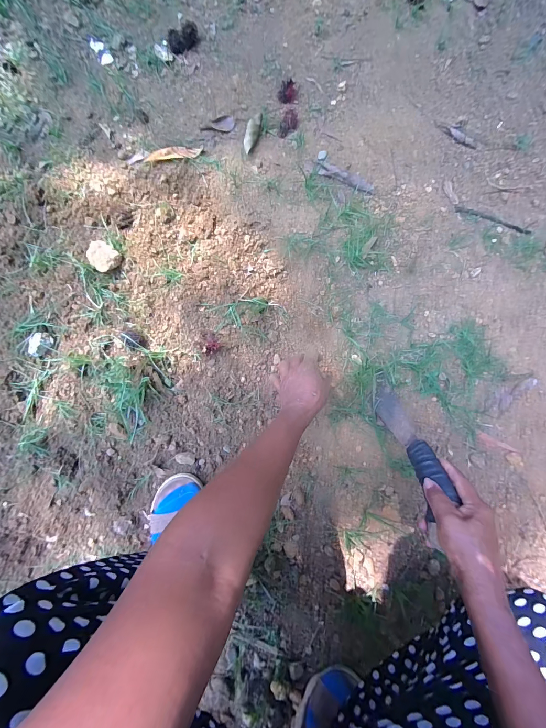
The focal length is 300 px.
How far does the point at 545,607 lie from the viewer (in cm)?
38.6

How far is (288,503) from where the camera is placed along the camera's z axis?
576mm

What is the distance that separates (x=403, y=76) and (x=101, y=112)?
29.04 inches

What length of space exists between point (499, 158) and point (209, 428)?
878 mm

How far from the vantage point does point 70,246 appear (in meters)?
0.62

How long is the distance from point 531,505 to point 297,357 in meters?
0.50

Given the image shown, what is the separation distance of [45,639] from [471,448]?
2.027 ft

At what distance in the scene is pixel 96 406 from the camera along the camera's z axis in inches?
23.40

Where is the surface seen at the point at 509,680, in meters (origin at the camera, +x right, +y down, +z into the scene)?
(0.206, 0.277, 0.265)

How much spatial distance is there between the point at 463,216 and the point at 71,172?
0.89 metres

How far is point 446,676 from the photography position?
13.93 inches

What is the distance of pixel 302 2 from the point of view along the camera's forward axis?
0.76 meters

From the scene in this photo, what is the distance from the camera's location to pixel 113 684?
0.498 feet

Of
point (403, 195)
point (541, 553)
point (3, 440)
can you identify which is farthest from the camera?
point (403, 195)

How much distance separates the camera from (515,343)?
57.4 centimetres

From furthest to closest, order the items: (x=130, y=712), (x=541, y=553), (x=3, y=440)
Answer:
(x=3, y=440)
(x=541, y=553)
(x=130, y=712)

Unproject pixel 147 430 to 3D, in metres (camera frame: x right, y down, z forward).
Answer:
(-0.241, 0.127, 0.582)

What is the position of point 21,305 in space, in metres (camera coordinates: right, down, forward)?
(-0.498, -0.117, 0.600)

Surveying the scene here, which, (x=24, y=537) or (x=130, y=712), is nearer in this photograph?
(x=130, y=712)

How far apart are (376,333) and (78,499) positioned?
2.110 feet

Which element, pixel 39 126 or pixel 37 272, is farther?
pixel 39 126

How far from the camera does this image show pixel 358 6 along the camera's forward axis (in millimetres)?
750
